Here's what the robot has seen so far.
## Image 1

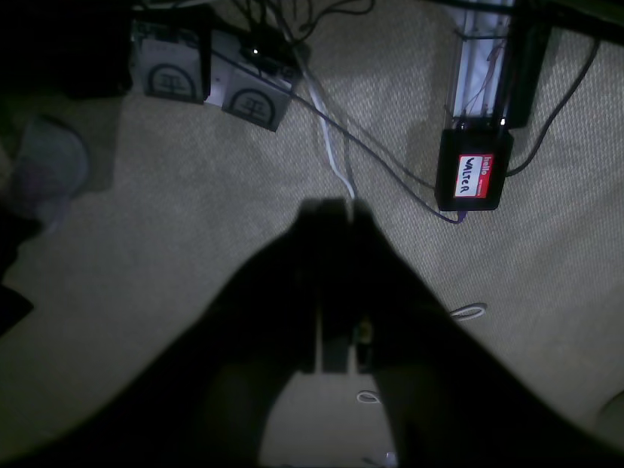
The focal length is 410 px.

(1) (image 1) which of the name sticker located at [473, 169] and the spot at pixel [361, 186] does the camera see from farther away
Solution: The spot at pixel [361, 186].
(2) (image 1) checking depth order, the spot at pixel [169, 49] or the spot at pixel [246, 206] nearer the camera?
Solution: The spot at pixel [169, 49].
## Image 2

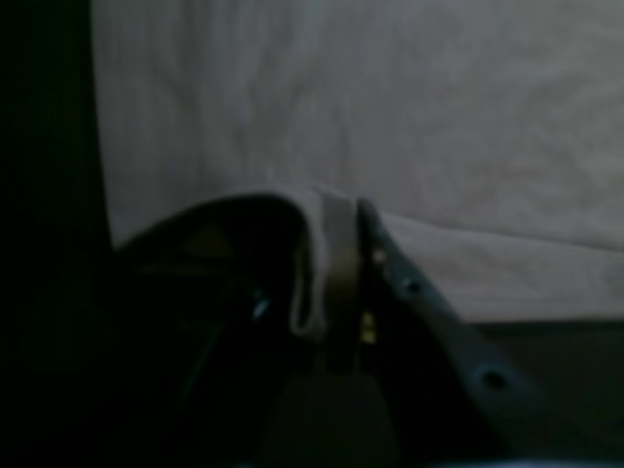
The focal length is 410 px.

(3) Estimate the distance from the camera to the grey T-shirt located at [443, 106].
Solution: Approximately 8.5 inches.
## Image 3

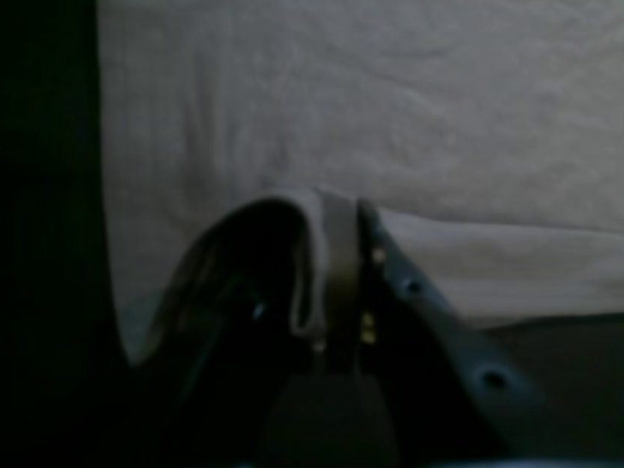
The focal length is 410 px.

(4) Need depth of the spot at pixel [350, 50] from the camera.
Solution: Approximately 8.6 inches.
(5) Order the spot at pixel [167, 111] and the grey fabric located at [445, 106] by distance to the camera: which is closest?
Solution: The spot at pixel [167, 111].
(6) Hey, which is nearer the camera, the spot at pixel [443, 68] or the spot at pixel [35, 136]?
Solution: The spot at pixel [35, 136].
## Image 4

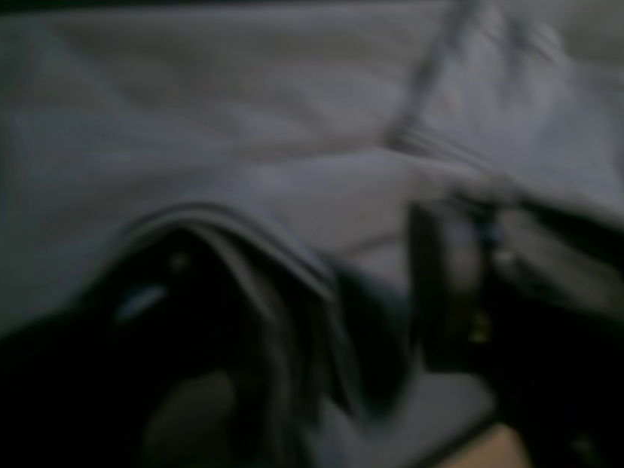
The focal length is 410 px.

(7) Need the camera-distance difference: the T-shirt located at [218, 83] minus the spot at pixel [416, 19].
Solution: Approximately -1.0 inches.
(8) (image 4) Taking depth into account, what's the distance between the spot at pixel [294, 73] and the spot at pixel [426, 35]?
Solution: Approximately 2.4 inches.
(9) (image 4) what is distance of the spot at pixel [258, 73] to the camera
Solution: Approximately 5.7 inches.
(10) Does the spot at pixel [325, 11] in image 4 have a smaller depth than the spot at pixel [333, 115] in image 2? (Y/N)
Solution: Y.
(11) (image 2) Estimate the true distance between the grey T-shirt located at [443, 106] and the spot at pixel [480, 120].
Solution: Approximately 1.0 inches.
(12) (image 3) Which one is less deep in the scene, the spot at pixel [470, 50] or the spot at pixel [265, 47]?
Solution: The spot at pixel [265, 47].
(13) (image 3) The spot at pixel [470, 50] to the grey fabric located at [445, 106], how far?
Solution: Approximately 2.0 inches.
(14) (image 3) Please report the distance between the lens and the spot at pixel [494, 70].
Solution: Approximately 10.2 inches.
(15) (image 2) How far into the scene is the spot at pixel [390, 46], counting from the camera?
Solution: Approximately 8.1 inches.
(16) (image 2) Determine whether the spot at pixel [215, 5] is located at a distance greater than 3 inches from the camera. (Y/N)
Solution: Y.
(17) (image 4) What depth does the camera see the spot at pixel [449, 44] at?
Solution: Approximately 6.8 inches.
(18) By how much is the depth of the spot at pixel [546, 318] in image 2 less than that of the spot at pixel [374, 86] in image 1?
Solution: 17.1 inches.
